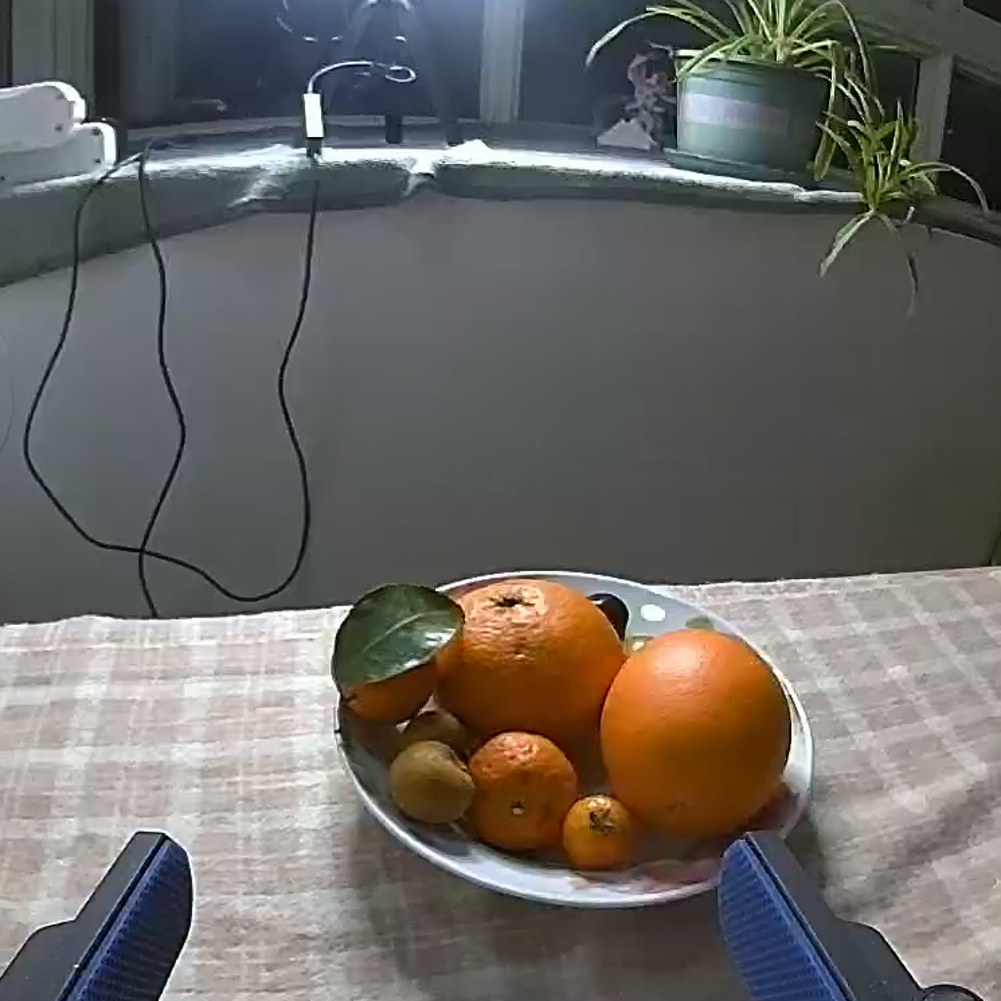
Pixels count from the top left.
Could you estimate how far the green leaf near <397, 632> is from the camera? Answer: 28.0 cm.
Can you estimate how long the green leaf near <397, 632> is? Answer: 4.7 cm.
